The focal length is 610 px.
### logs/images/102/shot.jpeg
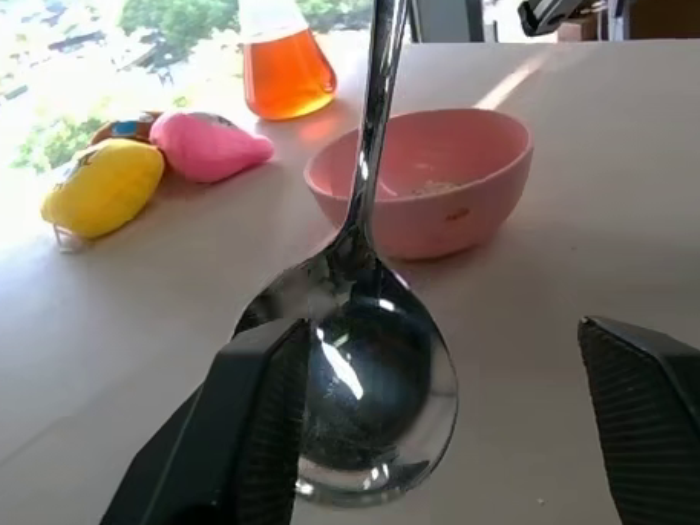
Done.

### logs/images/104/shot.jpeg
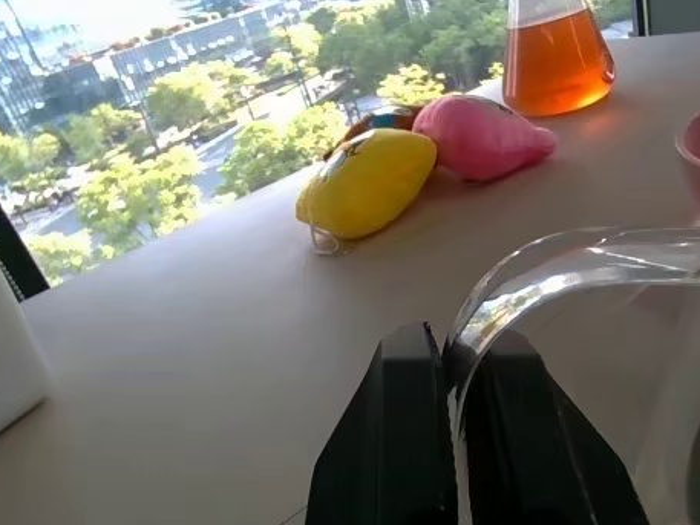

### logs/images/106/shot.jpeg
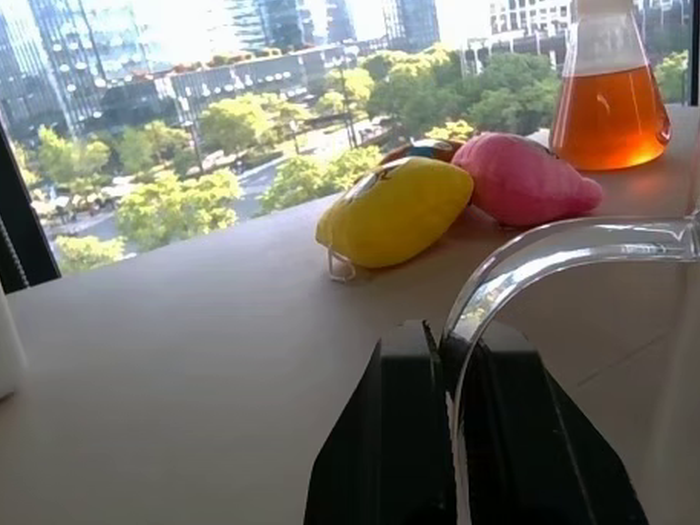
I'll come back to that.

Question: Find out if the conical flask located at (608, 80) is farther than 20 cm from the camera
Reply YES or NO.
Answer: YES

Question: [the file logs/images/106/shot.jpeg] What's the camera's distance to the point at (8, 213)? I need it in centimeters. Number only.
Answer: 71

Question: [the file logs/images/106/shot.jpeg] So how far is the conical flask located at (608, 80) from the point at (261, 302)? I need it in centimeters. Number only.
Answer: 33

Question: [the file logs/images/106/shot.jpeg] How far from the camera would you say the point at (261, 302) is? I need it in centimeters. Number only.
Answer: 41

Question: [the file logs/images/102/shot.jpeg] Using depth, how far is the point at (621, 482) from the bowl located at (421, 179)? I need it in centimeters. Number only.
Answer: 33

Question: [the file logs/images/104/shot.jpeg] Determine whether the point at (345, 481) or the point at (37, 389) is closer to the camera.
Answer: point at (345, 481)

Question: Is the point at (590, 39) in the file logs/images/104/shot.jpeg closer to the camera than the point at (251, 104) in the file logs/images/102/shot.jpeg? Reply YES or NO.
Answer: YES

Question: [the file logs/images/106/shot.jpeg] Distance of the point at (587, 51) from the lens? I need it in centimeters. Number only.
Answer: 50

